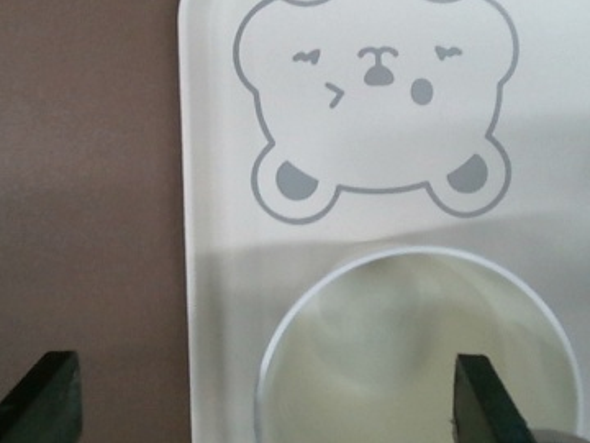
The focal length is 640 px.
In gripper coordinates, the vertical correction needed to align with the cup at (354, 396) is 2.8 centimeters down.
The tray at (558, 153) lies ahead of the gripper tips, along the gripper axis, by 7.3 centimeters.
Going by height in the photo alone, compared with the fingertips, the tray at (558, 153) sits higher.
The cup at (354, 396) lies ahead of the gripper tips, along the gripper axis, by 5.3 centimeters.
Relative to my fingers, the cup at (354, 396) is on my right.
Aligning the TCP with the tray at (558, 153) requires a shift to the right.
